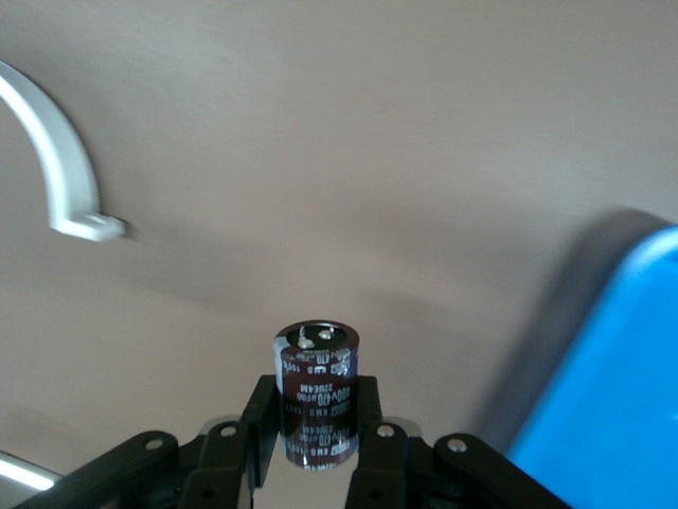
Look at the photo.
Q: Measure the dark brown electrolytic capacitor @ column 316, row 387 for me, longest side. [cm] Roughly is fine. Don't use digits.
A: five centimetres
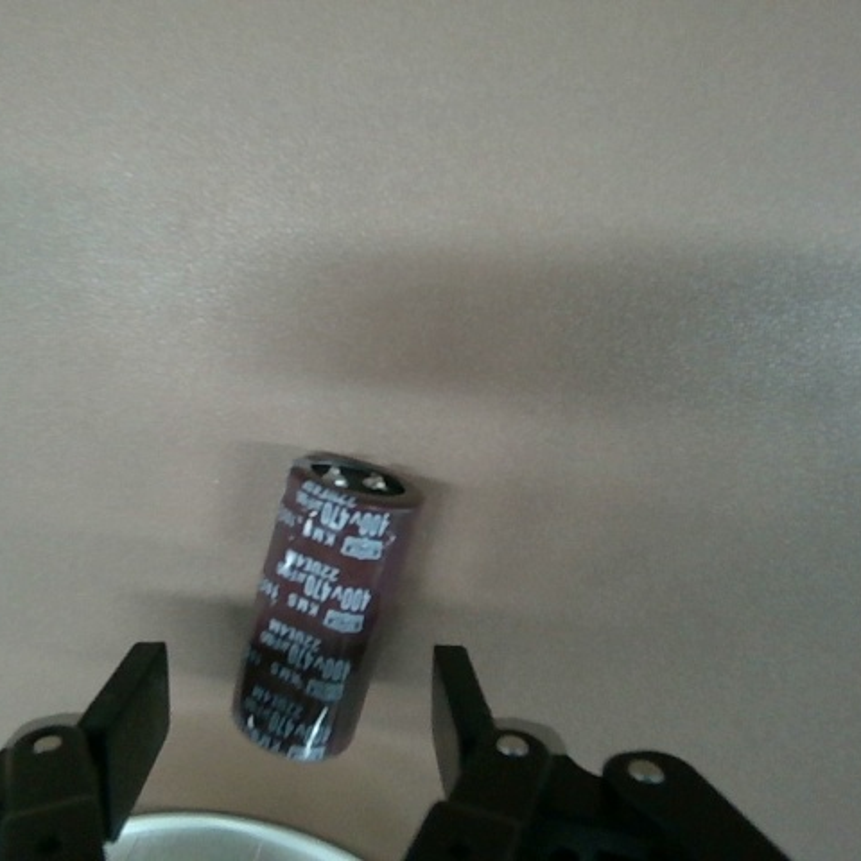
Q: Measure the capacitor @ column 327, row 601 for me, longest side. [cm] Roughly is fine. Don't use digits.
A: seven centimetres
